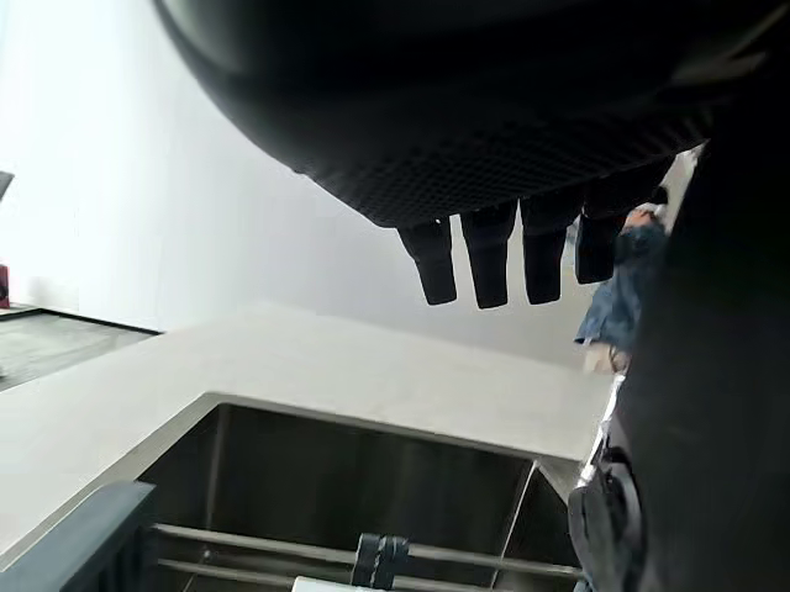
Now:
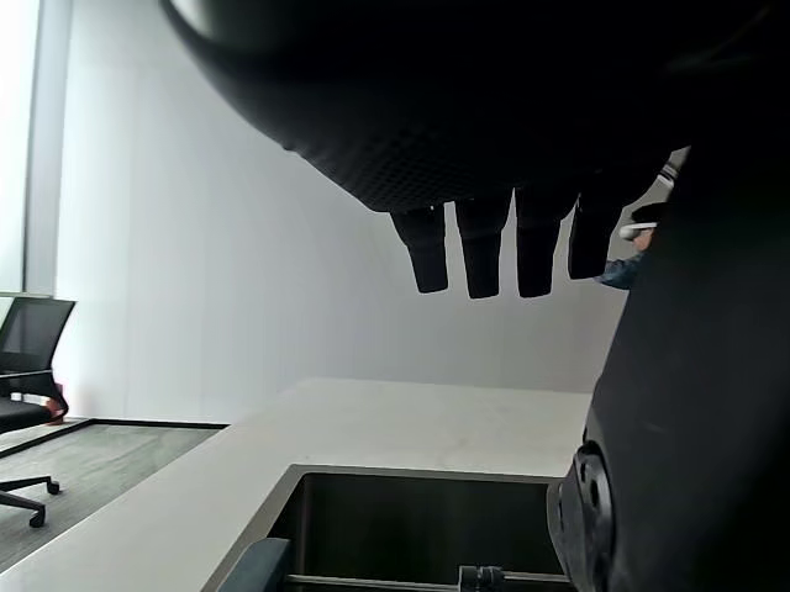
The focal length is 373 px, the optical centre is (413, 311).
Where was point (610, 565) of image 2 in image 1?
on the gripper
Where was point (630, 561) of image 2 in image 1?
on the gripper
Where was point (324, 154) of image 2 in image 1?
on the gripper
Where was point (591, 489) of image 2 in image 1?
on the gripper
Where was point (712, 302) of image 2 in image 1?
on the gripper
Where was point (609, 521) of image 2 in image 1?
on the gripper
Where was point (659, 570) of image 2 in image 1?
on the gripper
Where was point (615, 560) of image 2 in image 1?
on the gripper
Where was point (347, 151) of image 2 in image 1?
on the gripper
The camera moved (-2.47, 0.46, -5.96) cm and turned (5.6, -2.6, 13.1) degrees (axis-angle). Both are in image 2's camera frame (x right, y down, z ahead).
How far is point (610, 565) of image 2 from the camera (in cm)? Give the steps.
Match in image 1: it moves with the camera, so can't triangulate
Depth ~ 7.2 cm
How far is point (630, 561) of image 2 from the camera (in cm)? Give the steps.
Match in image 1: it moves with the camera, so can't triangulate
Depth ~ 6.7 cm
